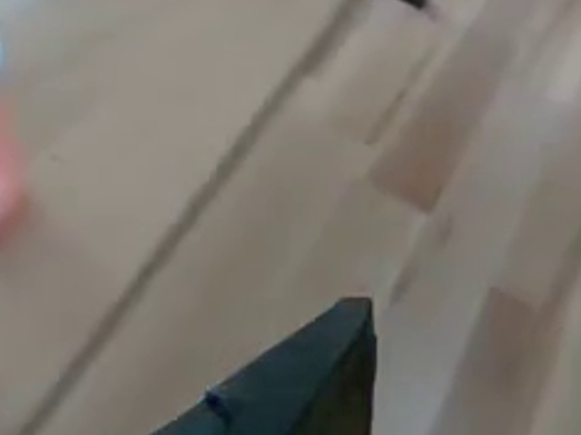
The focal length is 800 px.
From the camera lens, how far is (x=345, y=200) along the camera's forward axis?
0.41 meters

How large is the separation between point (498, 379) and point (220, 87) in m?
0.20

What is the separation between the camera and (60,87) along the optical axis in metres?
0.24

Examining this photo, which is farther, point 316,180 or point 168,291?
point 316,180

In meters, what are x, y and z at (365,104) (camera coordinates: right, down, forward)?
(0.043, -0.063, 0.446)

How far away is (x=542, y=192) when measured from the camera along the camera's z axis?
1.416 ft

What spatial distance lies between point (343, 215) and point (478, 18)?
0.589 ft

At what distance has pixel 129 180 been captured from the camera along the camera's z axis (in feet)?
0.76

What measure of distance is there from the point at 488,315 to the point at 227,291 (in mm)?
126

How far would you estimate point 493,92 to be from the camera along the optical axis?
0.47 m

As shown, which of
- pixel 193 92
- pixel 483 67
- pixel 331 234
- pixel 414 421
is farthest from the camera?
pixel 483 67

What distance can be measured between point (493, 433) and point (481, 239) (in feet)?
0.34

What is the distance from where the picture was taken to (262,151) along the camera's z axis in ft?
1.38

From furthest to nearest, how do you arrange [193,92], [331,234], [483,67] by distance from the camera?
[483,67]
[331,234]
[193,92]

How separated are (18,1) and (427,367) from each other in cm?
22.7

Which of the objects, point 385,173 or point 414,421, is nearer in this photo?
point 414,421

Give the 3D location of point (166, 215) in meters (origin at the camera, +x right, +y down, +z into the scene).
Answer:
(-0.032, -0.001, 0.228)

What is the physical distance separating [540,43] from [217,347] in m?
0.28

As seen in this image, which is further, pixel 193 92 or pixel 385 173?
pixel 385 173

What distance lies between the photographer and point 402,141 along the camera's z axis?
17.22 inches

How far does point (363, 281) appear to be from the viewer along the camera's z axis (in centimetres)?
39.0

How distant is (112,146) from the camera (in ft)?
0.78

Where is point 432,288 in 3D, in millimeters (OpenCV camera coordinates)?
(71, 35, 392)
